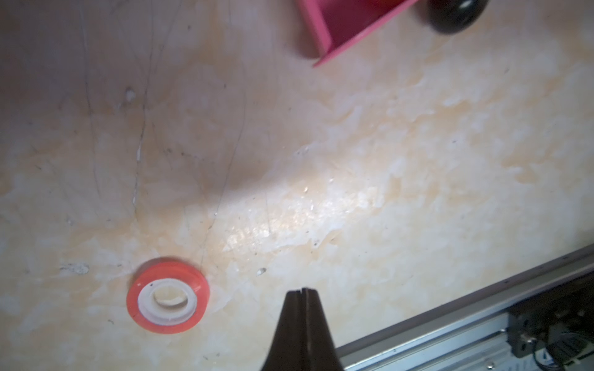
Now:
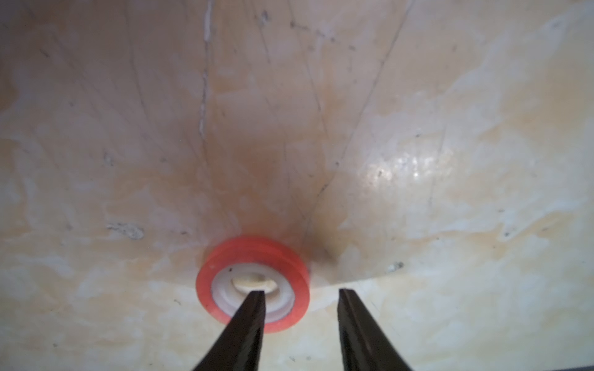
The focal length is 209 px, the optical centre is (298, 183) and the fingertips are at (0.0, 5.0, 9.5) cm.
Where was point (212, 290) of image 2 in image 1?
[138, 302]
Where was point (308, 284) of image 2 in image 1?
[207, 290]
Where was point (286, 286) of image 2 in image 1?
[191, 293]
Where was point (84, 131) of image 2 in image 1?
[55, 207]
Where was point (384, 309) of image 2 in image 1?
[262, 302]
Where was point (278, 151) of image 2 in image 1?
[180, 210]
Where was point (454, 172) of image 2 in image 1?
[277, 214]
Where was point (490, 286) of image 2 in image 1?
[319, 276]
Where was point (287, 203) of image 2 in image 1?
[188, 239]
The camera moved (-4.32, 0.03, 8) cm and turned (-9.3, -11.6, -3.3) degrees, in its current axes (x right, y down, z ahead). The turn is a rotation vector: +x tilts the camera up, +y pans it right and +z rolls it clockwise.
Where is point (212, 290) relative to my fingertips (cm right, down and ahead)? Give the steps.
Same point in image 1: (138, 302)
Lens distortion: small
With the camera's turn undone = (138, 302) rotated by (9.3, 11.6, 3.3) degrees = (200, 243)
Disparity in y = 243 - 290 = -47 px
Pixels from centre = 243 - 183 = 60 px
Depth = (focal length * move down - pixels from centre * move ahead) / disparity = (209 * 0.03 - 60 * 8) / (-47) = (6.27 - 480) / (-47) = -473.73 / (-47) = 10.1 cm
Right of the camera ~ -4.2 cm
Down from the camera ~ 4.9 cm
Offset = (right, down, depth) - fingertips = (-4.2, 4.9, 10.1) - (0.0, 5.0, 9.5) = (-4.2, -0.1, 0.6) cm
Between the fingers? maybe
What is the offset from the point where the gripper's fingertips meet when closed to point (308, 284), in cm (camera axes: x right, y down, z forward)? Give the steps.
Same point in image 1: (207, 290)
Lens distortion: small
With the camera's turn undone = (207, 290) rotated by (9.3, 11.6, 3.3) degrees = (254, 241)
Disparity in x = 254 - 308 = -54 px
Pixels from centre = 254 - 298 = -44 px
Depth = (focal length * move right - pixels from centre * move ahead) / disparity = (209 * (-4.32) - (-44) * 8) / (-54) = (-902.88 - (-352)) / (-54) = -550.88 / (-54) = 10.2 cm
Right of the camera ~ 0.5 cm
Down from the camera ~ 4.6 cm
Offset = (right, down, depth) - fingertips = (0.5, 4.6, 10.2) - (0.0, 5.0, 9.5) = (0.5, -0.4, 0.7) cm
Between the fingers? maybe
